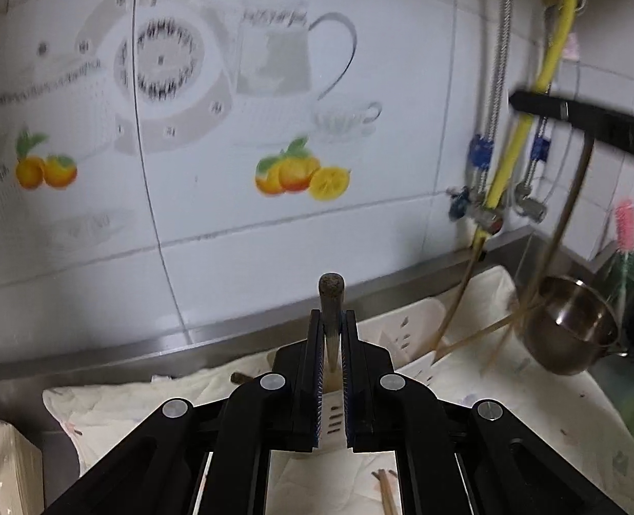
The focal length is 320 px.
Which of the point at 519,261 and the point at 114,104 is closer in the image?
the point at 114,104

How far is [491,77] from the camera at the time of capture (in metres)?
0.324

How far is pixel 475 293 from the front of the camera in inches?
19.33

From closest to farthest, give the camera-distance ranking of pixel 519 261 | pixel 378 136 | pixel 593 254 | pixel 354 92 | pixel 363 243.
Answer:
pixel 354 92 < pixel 378 136 < pixel 363 243 < pixel 593 254 < pixel 519 261

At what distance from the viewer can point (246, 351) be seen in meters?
0.344

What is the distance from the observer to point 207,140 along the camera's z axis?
0.241 metres

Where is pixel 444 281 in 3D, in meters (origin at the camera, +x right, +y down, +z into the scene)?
(0.196, 0.039, 0.461)

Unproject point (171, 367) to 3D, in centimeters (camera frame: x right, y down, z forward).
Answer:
(-16.1, 12.2, 30.7)

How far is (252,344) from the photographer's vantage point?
344mm

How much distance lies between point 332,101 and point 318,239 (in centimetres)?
14.7

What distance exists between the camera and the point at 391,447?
68mm

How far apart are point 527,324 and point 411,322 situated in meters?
0.258

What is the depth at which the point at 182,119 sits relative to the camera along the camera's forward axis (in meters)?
0.223

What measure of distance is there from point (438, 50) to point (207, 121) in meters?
0.259

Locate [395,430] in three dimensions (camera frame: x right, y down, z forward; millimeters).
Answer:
(18, 42, 67)

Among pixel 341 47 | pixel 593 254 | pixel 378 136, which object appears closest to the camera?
pixel 341 47

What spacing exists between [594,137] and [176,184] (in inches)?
11.53

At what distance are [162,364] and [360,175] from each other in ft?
0.978

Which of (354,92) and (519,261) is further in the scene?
(519,261)

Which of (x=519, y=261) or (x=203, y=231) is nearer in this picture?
(x=203, y=231)

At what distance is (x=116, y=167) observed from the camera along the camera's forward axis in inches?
8.51

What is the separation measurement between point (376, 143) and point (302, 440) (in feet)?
0.993

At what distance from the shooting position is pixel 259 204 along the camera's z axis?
0.967 feet
